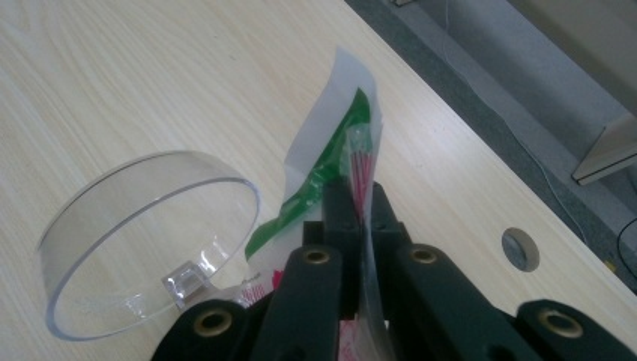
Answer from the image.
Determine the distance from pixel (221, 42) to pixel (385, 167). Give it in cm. 22.5 centimetres
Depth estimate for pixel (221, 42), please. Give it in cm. 35.7 centimetres
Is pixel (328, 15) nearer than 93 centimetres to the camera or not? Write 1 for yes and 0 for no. 1
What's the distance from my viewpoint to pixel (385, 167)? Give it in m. 0.349 metres
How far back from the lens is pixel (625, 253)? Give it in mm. 1294 millimetres
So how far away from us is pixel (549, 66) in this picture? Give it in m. 1.742 metres
